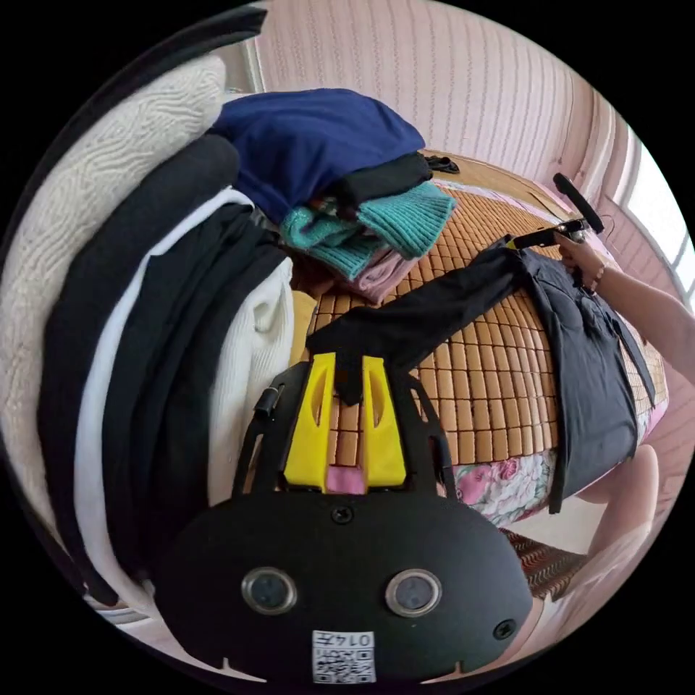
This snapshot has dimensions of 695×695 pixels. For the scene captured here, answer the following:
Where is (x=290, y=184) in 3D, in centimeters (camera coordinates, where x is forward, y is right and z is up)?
(12.8, -4.7, 13.7)

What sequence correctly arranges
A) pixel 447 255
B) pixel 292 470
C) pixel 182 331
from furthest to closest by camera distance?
pixel 447 255 → pixel 182 331 → pixel 292 470

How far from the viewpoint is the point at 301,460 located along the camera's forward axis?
6.6cm

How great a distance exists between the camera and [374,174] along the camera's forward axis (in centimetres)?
15.1

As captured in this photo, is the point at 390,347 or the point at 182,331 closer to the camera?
the point at 182,331

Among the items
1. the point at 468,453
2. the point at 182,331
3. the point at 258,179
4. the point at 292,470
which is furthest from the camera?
the point at 468,453

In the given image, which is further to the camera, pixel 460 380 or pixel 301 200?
pixel 460 380

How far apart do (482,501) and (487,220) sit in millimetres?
617

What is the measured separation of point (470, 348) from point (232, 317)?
0.262 m

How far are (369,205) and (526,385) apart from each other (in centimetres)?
28.9

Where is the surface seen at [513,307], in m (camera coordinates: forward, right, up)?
(0.266, 0.269, 0.078)

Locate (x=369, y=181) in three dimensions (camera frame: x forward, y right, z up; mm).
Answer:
(149, 19, 161)

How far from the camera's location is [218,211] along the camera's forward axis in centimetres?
9.5

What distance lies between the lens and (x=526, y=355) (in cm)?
22.9

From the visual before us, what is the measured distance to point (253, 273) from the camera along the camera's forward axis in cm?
11.6

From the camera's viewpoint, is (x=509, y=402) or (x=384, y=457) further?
(x=509, y=402)

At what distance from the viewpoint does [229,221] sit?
10.4 centimetres

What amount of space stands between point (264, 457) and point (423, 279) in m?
0.310

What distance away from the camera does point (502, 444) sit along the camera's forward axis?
18.4 cm

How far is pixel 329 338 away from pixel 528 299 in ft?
1.162

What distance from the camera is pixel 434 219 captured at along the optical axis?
0.606 feet

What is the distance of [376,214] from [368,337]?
0.137 meters

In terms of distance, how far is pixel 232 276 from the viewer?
10.8 cm
